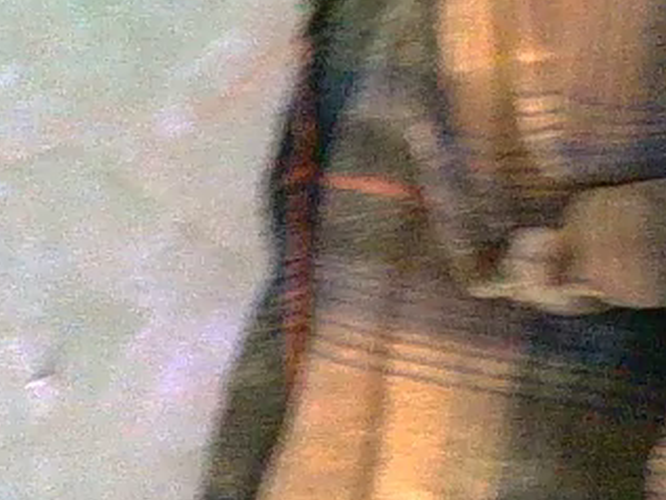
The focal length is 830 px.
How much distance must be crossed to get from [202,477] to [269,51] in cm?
9.3

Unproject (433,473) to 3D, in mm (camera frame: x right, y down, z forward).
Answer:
(19, 42, 153)

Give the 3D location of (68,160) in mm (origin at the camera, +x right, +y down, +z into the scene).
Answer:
(-60, -20, 197)

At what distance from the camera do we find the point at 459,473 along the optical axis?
15.2 centimetres

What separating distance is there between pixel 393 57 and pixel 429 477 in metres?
0.080

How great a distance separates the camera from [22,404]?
0.194 m

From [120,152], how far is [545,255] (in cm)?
10.2

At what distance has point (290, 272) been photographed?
163 mm

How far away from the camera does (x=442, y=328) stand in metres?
0.151

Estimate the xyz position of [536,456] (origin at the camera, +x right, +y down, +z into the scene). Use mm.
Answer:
(38, 39, 150)

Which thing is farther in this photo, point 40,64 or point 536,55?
point 40,64

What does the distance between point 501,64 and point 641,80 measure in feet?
0.081

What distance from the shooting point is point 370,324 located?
15.4 cm

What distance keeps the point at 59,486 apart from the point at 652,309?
13.4 centimetres

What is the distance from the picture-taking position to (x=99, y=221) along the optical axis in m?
0.193

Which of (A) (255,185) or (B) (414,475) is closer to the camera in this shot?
(B) (414,475)

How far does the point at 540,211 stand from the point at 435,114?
0.027 m

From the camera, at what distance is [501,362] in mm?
150

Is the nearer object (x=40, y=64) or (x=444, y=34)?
(x=444, y=34)

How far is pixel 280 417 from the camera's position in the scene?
0.518ft

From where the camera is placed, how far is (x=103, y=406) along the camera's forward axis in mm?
188
